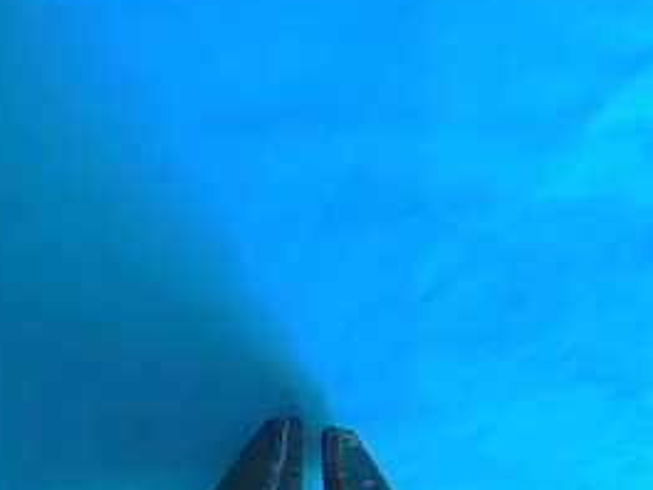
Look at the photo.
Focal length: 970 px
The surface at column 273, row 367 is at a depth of 0.15 metres.
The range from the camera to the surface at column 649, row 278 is 0.17 metres.
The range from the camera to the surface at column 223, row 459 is 0.15 metres.
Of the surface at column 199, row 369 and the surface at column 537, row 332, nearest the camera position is the surface at column 199, row 369.
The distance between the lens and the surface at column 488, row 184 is 0.15 metres.
